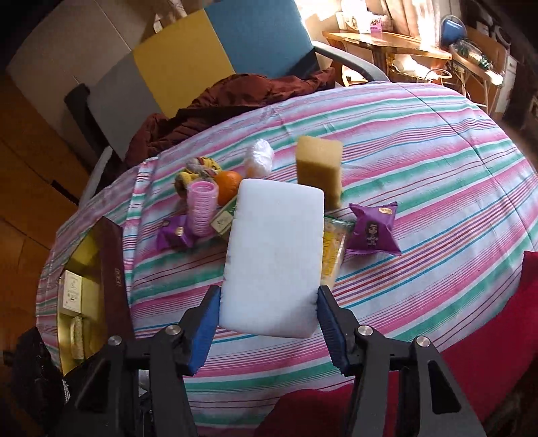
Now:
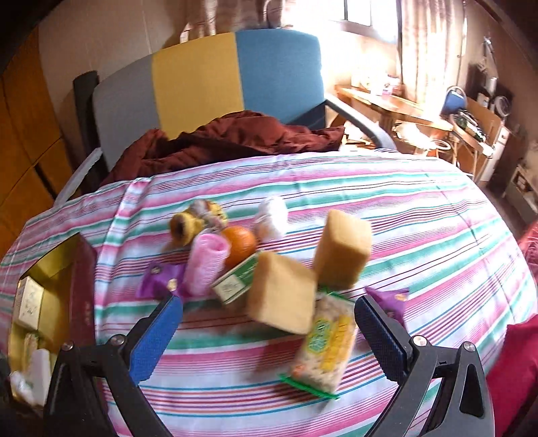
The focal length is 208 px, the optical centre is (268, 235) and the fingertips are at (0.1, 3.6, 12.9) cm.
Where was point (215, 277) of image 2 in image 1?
[211, 216]
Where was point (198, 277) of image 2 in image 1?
[196, 219]
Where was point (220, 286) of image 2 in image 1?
[215, 222]
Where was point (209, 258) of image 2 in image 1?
[200, 200]
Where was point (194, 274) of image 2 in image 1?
[193, 217]
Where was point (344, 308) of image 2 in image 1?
[327, 224]
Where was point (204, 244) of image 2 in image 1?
[194, 190]
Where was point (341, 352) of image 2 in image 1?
[325, 267]
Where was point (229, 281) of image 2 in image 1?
[222, 216]
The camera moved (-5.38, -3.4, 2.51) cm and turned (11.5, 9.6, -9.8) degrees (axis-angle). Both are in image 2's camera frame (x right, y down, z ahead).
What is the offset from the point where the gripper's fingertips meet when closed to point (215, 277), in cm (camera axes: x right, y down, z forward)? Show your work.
Match in image 1: (211, 216)
Lens distortion: small
Corrected for the turn = (211, 216) rotated by (-11.5, -9.6, 9.8) degrees = (172, 245)
Parallax in x = 172 - 215 = -43 px
Pixels from centre = 172 - 268 = -96 px
Depth = (focal length × move right - pixels from centre × move ahead) / parallax = (208 × (-5.38) - (-96) × 2.51) / (-43) = (-1119.04 - (-240.96)) / (-43) = -878.08 / (-43) = 20.4 cm
Right of the camera ≈ -5.4 cm
Down from the camera ≈ 4.3 cm
Offset = (right, down, depth) - fingertips = (-5.4, 4.3, 20.4) - (0.1, 3.6, 12.9) = (-5.5, 0.7, 7.5) cm
Between the fingers? no
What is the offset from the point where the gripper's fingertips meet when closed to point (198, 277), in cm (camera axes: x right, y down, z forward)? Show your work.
Match in image 1: (196, 219)
Lens distortion: small
Corrected for the turn = (196, 219) rotated by (-11.5, -9.6, 9.8) degrees = (155, 245)
Parallax in x = 155 - 198 = -43 px
Pixels from centre = 155 - 268 = -113 px
Depth = (focal length × move right - pixels from centre × move ahead) / parallax = (208 × (-5.38) - (-113) × 2.51) / (-43) = (-1119.04 - (-283.63)) / (-43) = -835.41 / (-43) = 19.4 cm
Right of the camera ≈ -6.9 cm
Down from the camera ≈ 4.2 cm
Offset = (right, down, depth) - fingertips = (-6.9, 4.2, 19.4) - (0.1, 3.6, 12.9) = (-7.0, 0.6, 6.5) cm
Between the fingers? no
